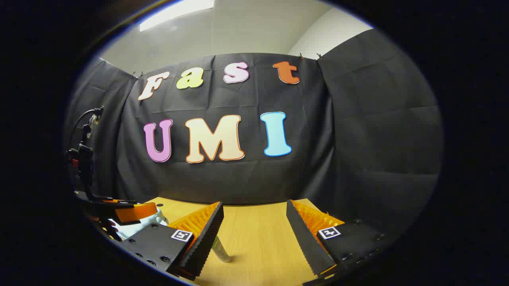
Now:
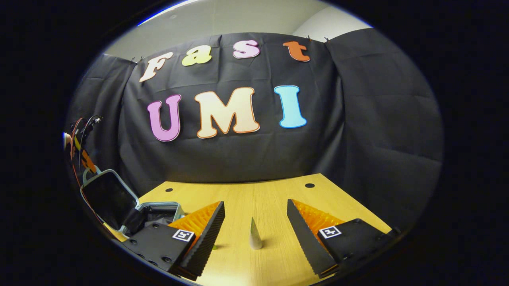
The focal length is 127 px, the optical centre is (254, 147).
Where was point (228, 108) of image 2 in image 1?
[215, 135]
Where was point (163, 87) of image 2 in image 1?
[158, 110]
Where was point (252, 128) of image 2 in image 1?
[237, 156]
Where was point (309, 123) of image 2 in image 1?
[294, 151]
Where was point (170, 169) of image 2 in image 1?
[162, 186]
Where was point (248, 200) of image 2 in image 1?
[228, 224]
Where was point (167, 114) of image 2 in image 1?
[160, 137]
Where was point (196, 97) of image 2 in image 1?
[186, 123]
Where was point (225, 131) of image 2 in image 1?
[211, 157]
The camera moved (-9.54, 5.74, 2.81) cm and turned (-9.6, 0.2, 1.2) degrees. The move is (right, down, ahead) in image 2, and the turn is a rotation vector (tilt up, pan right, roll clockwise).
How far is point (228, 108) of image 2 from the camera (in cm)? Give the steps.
Same point in image 1: (215, 135)
Lens distortion: too large to triangulate
Estimated depth ≈ 70.9 cm
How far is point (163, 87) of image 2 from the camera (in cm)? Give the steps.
Same point in image 1: (158, 110)
Lens distortion: too large to triangulate
Estimated depth ≈ 64.0 cm
